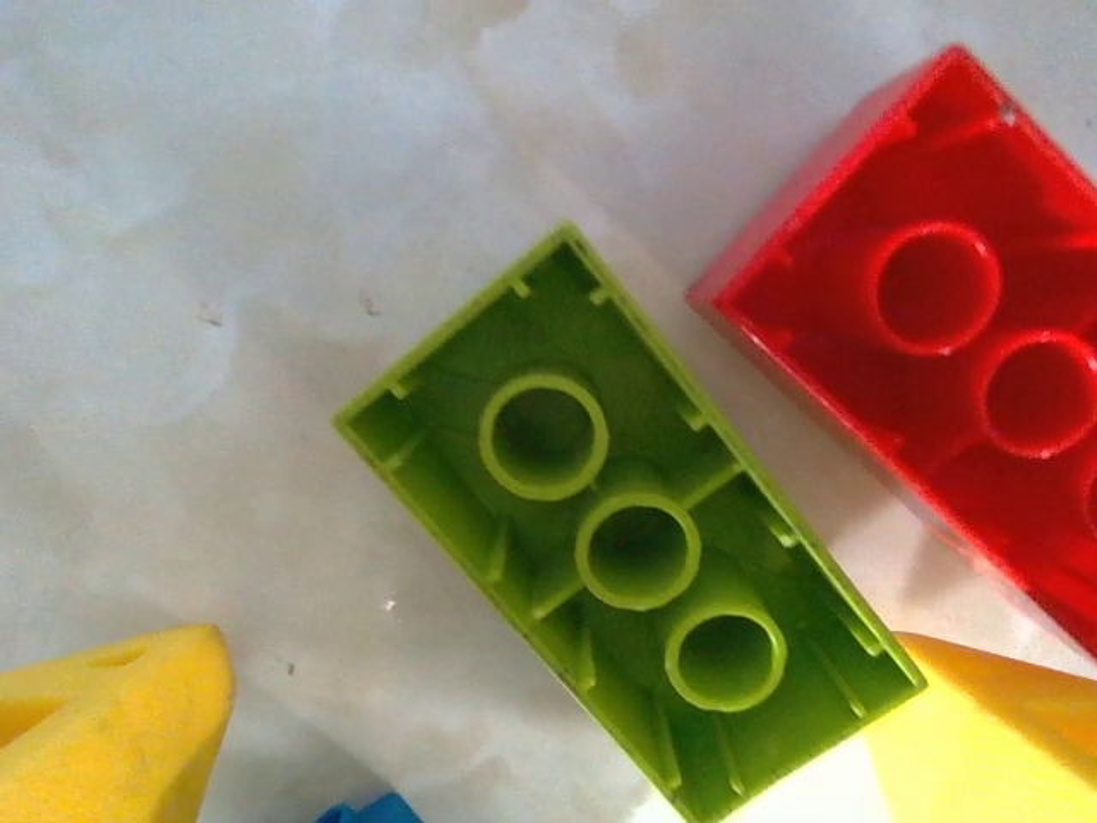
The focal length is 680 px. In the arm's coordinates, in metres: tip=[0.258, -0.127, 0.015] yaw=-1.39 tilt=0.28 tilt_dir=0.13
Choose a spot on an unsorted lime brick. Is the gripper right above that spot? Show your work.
Unsorted lime brick: at (626, 549)
Where the gripper would land: (542, 645)
Offset right in the picture ≈ 0.010 m
Offset up in the picture ≈ 0.020 m
Picture right, in the arm's axes = (cos(yaw), sin(yaw)) = (cos(-1.39), sin(-1.39)) = (0.180, -0.984)
Picture up, in the arm's axes = (-sin(yaw), cos(yaw)) = (0.984, 0.180)
Move = offset right × picture right + offset up × picture up = 0.010 × (0.180, -0.984) + 0.020 × (0.984, 0.180) = (0.021, -0.006) m
Target = tip + move = (0.258, -0.127) + (0.021, -0.006) = (0.279, -0.133) m
Distance to move = √(0.021² + (-0.006)²) = 0.022 m
Lined up (within 0.02 m)? 0.022 ≥ 0.02, so no
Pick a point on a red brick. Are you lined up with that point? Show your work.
Red brick: at (936, 324)
Where the gripper would land: (542, 645)
Offset right in the picture ≈ 0.039 m
Offset up in the picture ≈ 0.048 m
Picture right, in the arm's axes = (cos(yaw), sin(yaw)) = (cos(-1.39), sin(-1.39)) = (0.180, -0.984)
Picture up, in the arm's axes = (-sin(yaw), cos(yaw)) = (0.984, 0.180)
Move = offset right × picture right + offset up × picture up = 0.039 × (0.180, -0.984) + 0.048 × (0.984, 0.180) = (0.054, -0.030) m
Target = tip + move = (0.258, -0.127) + (0.054, -0.030) = (0.312, -0.157) m
Distance to move = √(0.054² + (-0.030)²) = 0.062 m
Lined up (within 0.02 m)? 0.062 ≥ 0.02, so no
